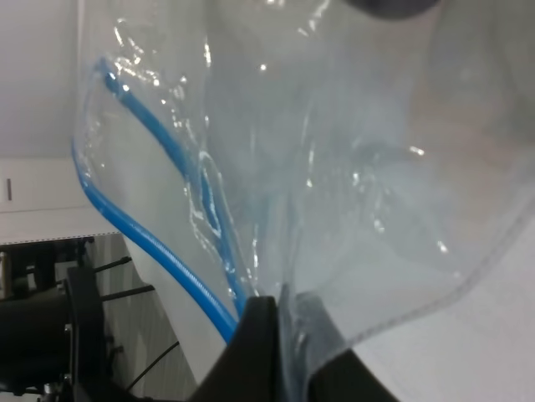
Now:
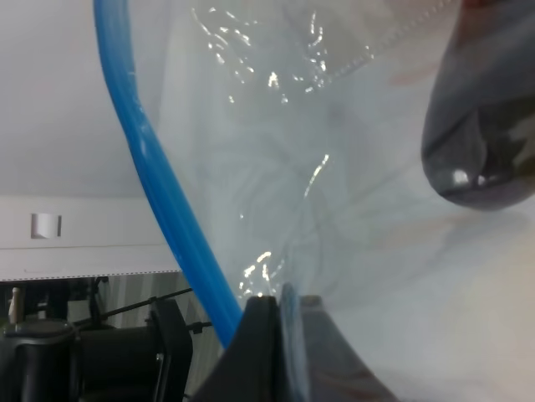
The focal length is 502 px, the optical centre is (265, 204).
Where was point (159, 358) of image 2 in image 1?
[68, 329]
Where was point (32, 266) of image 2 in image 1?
out of view
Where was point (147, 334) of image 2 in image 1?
[57, 304]
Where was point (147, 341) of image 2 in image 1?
[56, 311]
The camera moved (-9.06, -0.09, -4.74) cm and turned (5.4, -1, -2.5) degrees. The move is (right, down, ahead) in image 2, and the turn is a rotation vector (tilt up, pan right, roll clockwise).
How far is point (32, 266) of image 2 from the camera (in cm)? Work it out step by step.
Same point in image 1: out of view, so can't triangulate
Depth ≈ 150.8 cm
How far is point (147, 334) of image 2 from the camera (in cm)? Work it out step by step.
Same point in image 1: (57, 304)
Lens distortion: small
Corrected for the turn = (57, 304) rotated by (-5.4, 1, 2.5) degrees = (57, 344)
Disparity in x = 57 - 147 = -90 px
Pixels from centre = 57 - 265 = -208 px
Depth = (focal length * move right - pixels from centre * move ahead) / disparity = (502 * (-9.06) - (-208) * (-4.74)) / (-90) = (-4548.12 - 985.92) / (-90) = -5534.04 / (-90) = 61.5 cm
